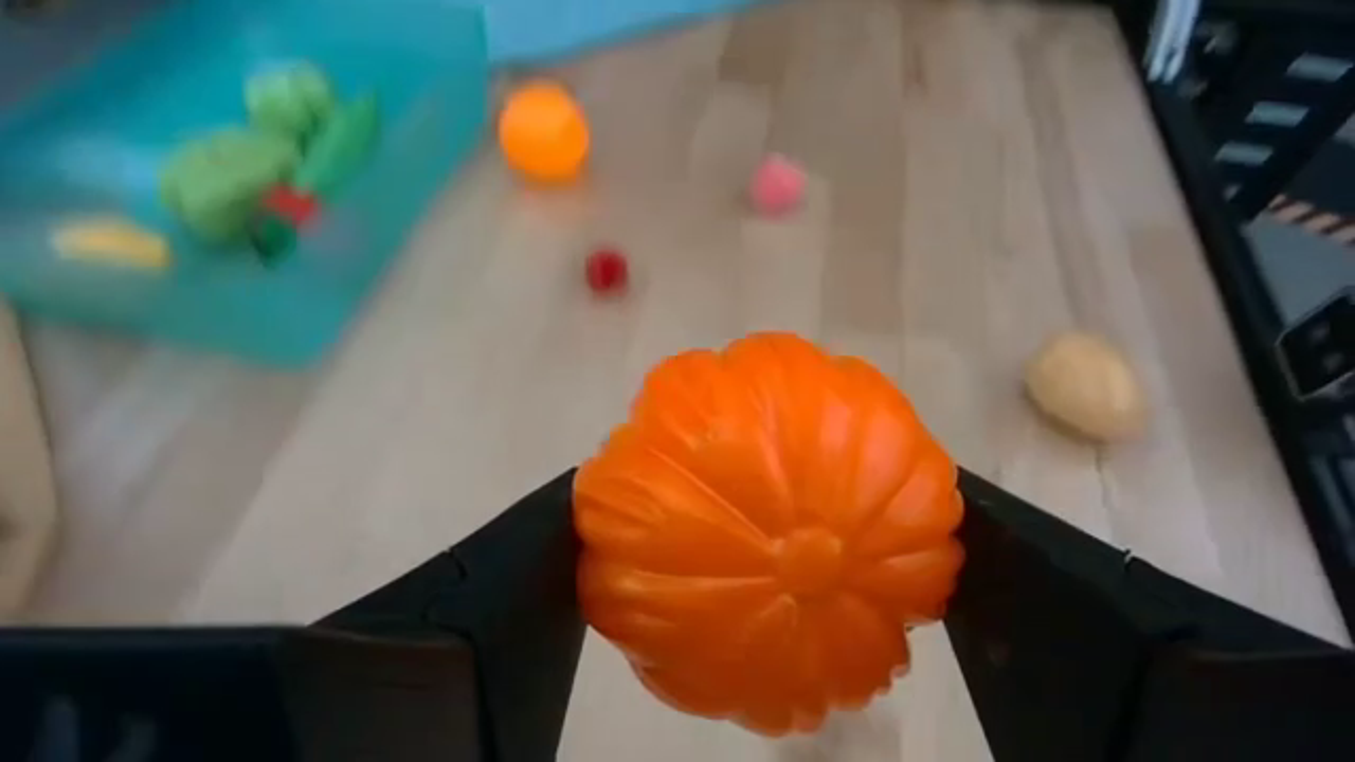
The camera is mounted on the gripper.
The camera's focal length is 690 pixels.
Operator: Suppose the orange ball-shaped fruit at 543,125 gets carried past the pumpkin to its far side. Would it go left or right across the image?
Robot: Right
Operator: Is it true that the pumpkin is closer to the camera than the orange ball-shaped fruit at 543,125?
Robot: Yes
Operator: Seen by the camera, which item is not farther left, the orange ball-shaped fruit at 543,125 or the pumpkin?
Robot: The pumpkin
